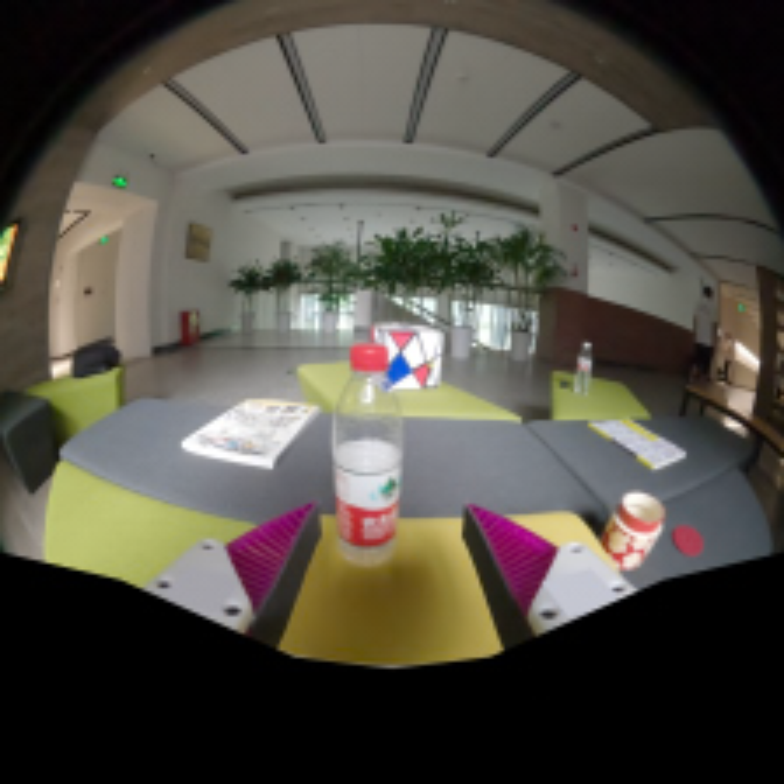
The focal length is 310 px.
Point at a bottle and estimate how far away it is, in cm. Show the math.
Location: (365, 421)
Endpoints: (334, 455), (400, 455)
Span in the image = 400 - 334 = 66 px
Physical span ≈ 5.8 cm
Depth = focal length · physical span / span in the image = 310 · 5.8 / 66 = 27.2 cm
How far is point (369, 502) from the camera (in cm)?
26.4
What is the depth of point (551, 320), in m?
4.21
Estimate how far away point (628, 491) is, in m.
0.46
